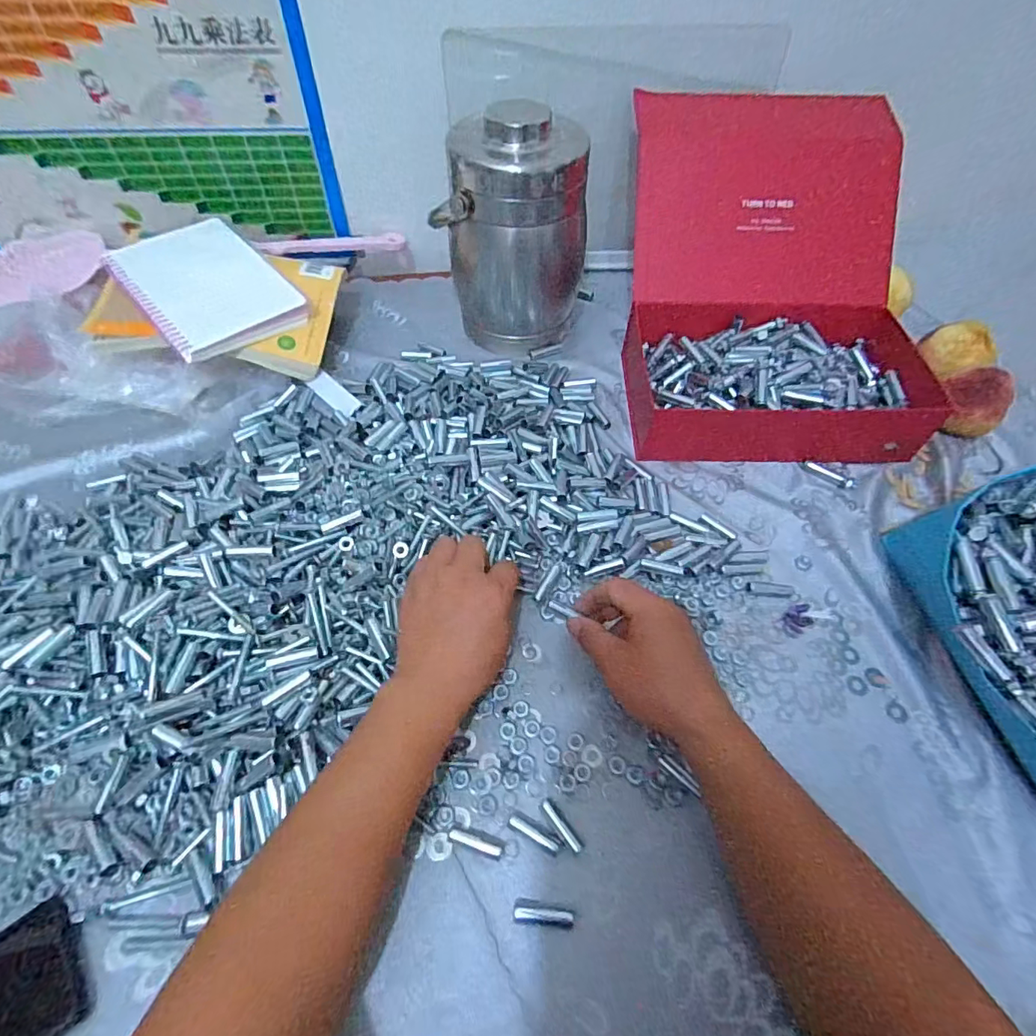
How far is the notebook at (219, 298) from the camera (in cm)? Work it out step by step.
Edges: (105, 259), (309, 313)
Physical span: about 24.9 cm
Apparent span = sqrt((309 - 105)^2 + (313 - 259)^2) = 211 px
Focal length: about 510 px
Distance = focal length * physical span / apparent span = 510 * 24.9 / 211 = 60.2 cm
